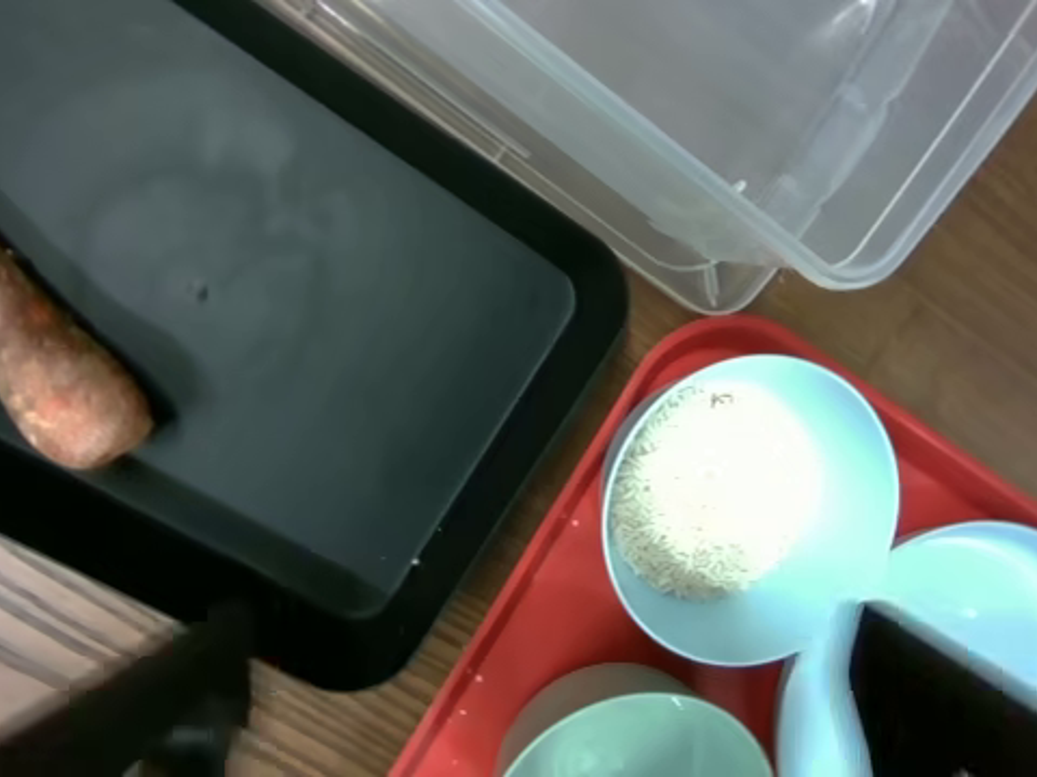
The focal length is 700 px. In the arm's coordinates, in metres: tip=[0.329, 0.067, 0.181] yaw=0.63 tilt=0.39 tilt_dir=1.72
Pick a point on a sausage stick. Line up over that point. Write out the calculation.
Sausage stick: pixel (3, 305)
Spot straight below the gripper: (463, 423)
Error right in the image ≈ -0.149 m
Error up in the image ≈ 0.045 m
Image right, in the arm's axes = (cos(yaw), sin(yaw)) = (cos(0.63), sin(0.63)) = (0.808, 0.589)
Image up, in the arm's axes = (-sin(yaw), cos(yaw)) = (-0.589, 0.808)
Move = error right × image right + error up × image up = -0.149 × (0.808, 0.589) + 0.045 × (-0.589, 0.808) = (-0.147, -0.051) m
New position = tip + move = (0.329, 0.067) + (-0.147, -0.051) = (0.182, 0.016) m
Length of the move = √((-0.147)² + (-0.051)²) = 0.156 m
Already lined up (within 0.02 m)? 0.156 ≥ 0.02, so no
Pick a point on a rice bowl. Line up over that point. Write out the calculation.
Rice bowl: pixel (748, 508)
Spot straight below the gripper: (463, 423)
Error right in the image ≈ 0.122 m
Error up in the image ≈ -0.040 m
Image right, in the arm's axes = (cos(yaw), sin(yaw)) = (cos(0.63), sin(0.63)) = (0.808, 0.589)
Image up, in the arm's axes = (-sin(yaw), cos(yaw)) = (-0.589, 0.808)
Move = error right × image right + error up × image up = 0.122 × (0.808, 0.589) + (-0.040) × (-0.589, 0.808) = (0.122, 0.040) m
New position = tip + move = (0.329, 0.067) + (0.122, 0.040) = (0.451, 0.107) m
Length of the move = √(0.122² + 0.040²) = 0.128 m
Already lined up (within 0.02 m)? 0.128 ≥ 0.02, so no
